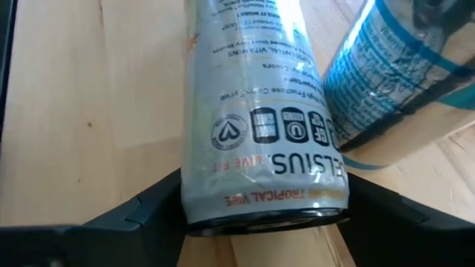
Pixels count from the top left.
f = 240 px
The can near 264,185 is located 2 in from the end effector's fingertips.
